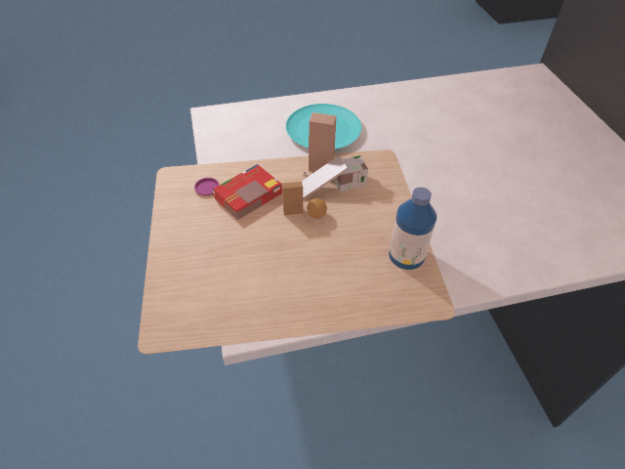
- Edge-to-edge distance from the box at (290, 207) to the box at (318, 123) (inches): 4 in
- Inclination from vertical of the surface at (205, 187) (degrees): 89 deg
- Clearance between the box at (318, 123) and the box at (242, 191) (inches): 3 in
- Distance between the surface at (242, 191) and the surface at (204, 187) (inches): 4 in
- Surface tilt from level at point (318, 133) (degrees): 90 deg
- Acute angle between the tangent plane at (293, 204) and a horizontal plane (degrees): 90 deg
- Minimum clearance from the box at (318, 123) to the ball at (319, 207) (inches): 4 in
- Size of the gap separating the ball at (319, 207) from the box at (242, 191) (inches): 3 in
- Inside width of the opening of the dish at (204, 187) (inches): 2 in
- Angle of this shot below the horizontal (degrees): 49 deg
